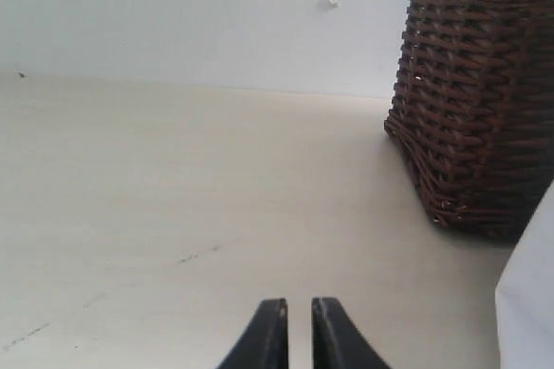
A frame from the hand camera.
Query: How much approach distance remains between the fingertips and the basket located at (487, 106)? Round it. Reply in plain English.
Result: The axial distance from the jaws to the basket located at (487, 106) is 0.25 meters.
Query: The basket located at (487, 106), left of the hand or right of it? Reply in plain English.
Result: The side of the gripper that the basket located at (487, 106) is on is the right.
